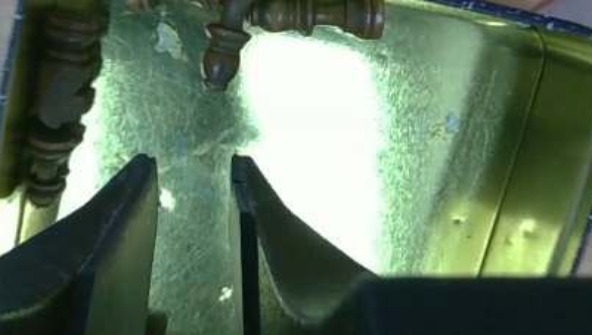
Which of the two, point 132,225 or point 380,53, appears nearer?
point 132,225

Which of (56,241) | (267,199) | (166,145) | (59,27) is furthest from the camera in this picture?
(166,145)

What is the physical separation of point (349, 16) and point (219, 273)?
0.345 ft

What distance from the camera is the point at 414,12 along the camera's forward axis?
0.221 m

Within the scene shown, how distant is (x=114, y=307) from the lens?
9.1cm

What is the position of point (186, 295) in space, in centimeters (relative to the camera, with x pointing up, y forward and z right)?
(-4.7, 23.9, -4.1)

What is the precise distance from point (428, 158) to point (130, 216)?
0.151 metres

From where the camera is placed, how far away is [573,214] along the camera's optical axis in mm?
198

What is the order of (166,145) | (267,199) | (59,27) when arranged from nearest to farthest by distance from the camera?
(267,199) → (59,27) → (166,145)

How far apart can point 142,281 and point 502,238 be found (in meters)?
0.153

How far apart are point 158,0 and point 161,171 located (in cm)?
6.2

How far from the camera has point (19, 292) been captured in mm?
70

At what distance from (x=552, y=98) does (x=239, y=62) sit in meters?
0.105

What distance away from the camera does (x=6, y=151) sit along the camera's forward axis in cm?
18.2

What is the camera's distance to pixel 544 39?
0.222 metres

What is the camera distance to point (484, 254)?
247 mm

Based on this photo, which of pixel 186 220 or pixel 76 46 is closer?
pixel 76 46

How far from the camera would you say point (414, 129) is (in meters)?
0.232

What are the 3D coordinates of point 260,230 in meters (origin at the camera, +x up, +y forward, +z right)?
(-0.009, 0.099, -0.006)

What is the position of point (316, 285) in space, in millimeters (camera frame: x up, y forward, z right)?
(-14, 78, 2)

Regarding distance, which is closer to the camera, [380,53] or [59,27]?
[59,27]

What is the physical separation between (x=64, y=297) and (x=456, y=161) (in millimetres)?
188

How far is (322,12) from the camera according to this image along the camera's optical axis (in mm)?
202
